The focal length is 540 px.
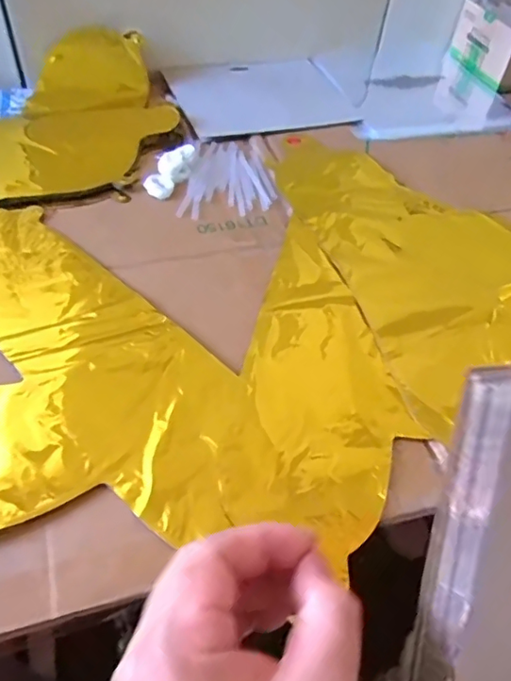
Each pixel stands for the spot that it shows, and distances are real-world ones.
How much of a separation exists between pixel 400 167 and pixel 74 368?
1.367 feet

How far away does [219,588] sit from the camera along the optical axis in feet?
0.571

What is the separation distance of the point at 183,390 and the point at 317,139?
1.163 feet

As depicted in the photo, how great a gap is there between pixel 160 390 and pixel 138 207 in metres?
0.207

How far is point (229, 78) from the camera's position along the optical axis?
68.2 cm

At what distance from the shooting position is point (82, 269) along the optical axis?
433 millimetres

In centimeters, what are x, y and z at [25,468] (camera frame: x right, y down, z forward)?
(-13.6, 7.6, 32.0)

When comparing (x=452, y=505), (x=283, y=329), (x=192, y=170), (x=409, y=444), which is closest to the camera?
(x=452, y=505)

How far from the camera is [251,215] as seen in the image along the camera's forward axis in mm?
501

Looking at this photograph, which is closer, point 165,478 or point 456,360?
point 165,478

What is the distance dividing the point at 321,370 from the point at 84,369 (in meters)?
0.165

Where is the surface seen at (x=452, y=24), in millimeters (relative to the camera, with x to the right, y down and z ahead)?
(274, -441, 755)

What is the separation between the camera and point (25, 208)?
1.563 feet

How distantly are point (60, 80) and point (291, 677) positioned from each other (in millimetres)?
632

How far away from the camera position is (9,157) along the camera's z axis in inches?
20.16

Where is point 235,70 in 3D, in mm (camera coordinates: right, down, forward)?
(-26, -342, 686)

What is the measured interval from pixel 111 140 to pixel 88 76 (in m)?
0.112

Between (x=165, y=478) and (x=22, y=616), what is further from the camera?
(x=165, y=478)

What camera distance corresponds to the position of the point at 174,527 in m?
0.310

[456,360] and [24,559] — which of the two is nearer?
[24,559]

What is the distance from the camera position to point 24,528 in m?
0.302

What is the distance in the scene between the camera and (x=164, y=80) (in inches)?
26.16

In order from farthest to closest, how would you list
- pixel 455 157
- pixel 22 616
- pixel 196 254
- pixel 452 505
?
pixel 455 157 → pixel 196 254 → pixel 22 616 → pixel 452 505
